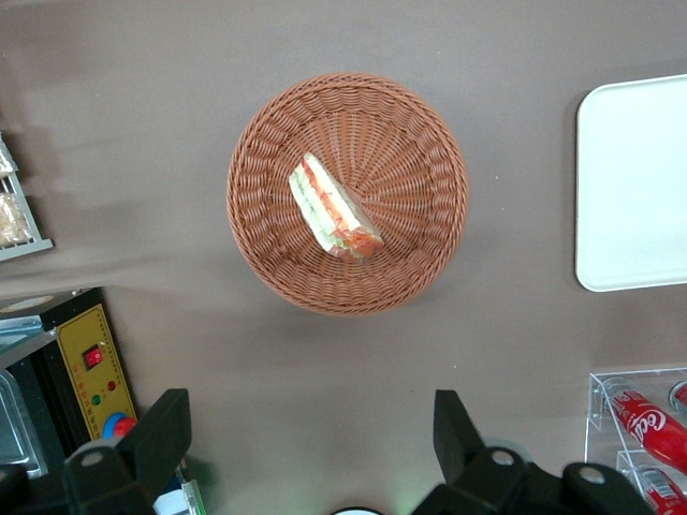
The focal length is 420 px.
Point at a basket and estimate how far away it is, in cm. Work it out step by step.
Pixel: (269, 259)
Edge pixels: (227, 194), (468, 194)
Size in pixels = 468 − 227 = 241 px
Physical size ≈ 29.2 cm
Depth = focal length × physical size / size in pixels = 420 × 29.2 / 241 = 50.9 cm
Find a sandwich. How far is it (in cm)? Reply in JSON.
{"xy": [333, 205], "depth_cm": 45.7}
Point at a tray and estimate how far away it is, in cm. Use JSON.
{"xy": [632, 184], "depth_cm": 53.5}
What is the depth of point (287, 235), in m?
0.56
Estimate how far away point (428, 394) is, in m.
0.62
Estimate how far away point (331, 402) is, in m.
0.63
